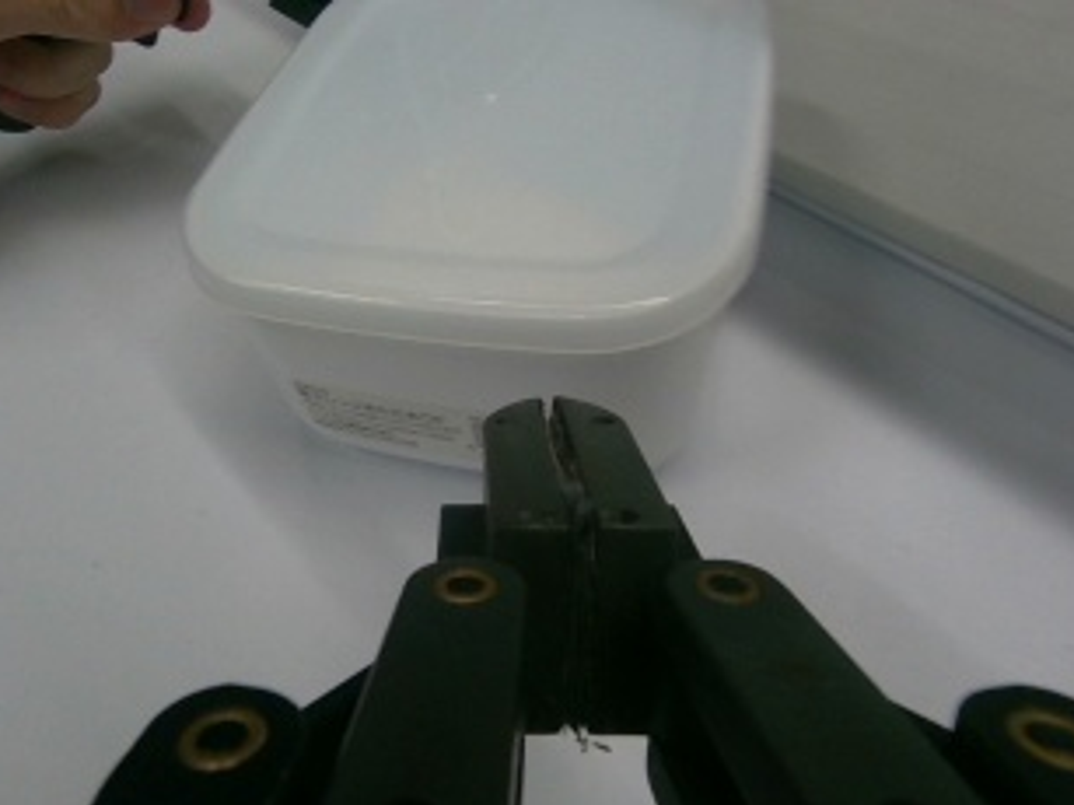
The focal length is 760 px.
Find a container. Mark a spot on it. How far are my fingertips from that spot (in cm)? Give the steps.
Where the fingertips would meet: at (545, 463), depth ≈ 11.2 cm
Container: at (498, 229), depth ≈ 13.7 cm
Ahead = object depth − fingertip depth = 13.7 − 11.2 = 2.5 cm
Right of the fingertips ≈ -0.6 cm
Down from the fingertips ≈ -4.1 cm
Distance = √(ahead² + right² + down²) = √(2.5² + (-0.6)² + (-4.1)²) = 4.8 cm
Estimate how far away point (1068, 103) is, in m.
0.207
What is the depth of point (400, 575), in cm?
17.2
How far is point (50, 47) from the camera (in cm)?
23.3
